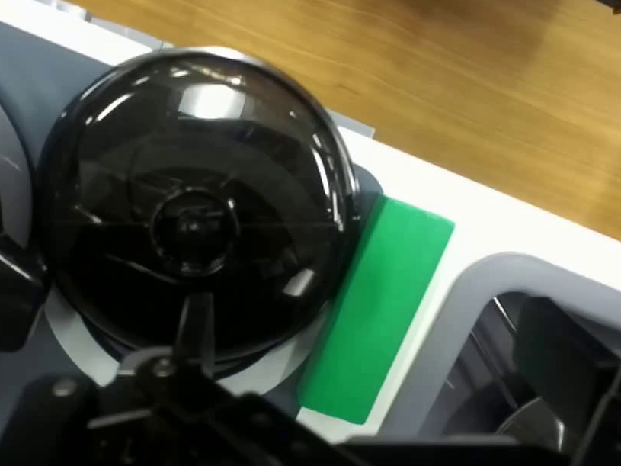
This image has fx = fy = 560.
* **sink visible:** yes
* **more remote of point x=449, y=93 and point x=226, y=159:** point x=449, y=93
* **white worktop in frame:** yes
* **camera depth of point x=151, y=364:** 11.3 cm
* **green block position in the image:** x=377, y=310
